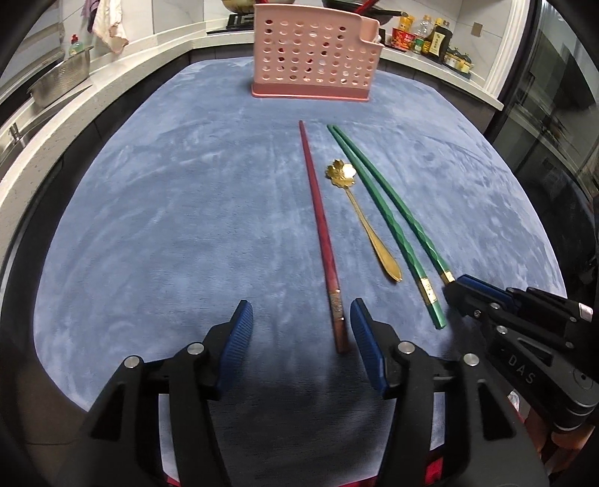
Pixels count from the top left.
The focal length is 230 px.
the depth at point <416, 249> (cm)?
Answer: Point <416, 249> sits about 16.9 cm away.
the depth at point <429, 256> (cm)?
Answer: Point <429, 256> sits about 16.6 cm away.
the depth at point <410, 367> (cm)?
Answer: Point <410, 367> sits about 6.4 cm away.
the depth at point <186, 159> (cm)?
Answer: Point <186, 159> sits about 20.0 cm away.
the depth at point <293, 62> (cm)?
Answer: Point <293, 62> sits about 23.9 cm away.
